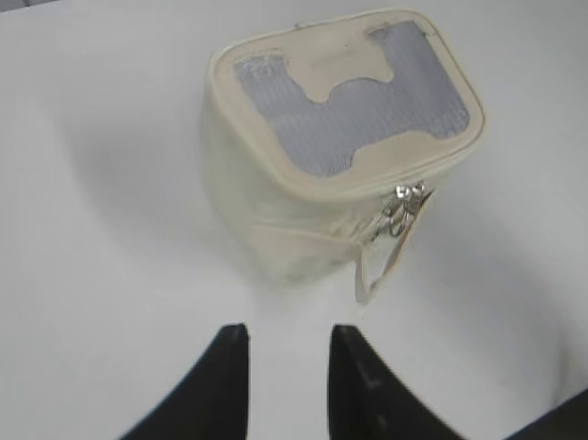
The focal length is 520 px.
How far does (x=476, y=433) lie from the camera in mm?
348

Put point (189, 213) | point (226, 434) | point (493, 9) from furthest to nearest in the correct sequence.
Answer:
point (493, 9) > point (189, 213) > point (226, 434)

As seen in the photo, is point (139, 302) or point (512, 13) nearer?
point (139, 302)

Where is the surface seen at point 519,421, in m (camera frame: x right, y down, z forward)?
(0.150, 0.134, 0.356)

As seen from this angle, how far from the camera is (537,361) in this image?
37.6 cm

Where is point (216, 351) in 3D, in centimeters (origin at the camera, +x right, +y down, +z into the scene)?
(-1.5, 2.5, 10.1)

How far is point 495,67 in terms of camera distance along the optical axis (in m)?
0.49

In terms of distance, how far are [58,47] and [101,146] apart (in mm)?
103

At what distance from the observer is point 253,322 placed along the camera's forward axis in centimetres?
35.9

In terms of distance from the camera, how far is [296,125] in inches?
10.71

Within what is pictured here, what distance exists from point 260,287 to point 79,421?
5.52 inches

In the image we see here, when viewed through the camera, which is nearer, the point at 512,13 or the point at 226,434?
the point at 226,434

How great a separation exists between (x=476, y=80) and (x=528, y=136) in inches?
2.69

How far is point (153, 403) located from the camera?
32.9 centimetres

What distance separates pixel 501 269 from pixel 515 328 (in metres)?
0.04

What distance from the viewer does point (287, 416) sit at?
0.34 metres

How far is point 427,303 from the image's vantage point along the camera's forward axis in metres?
0.38

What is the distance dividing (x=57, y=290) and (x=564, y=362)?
0.35 meters

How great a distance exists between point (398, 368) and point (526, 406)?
89 mm

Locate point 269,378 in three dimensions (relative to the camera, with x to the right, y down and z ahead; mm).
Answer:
(-16, 104, 345)

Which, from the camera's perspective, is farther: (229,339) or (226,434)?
(229,339)

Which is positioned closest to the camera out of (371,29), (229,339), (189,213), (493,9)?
(229,339)

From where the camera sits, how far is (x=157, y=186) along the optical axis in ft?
1.29
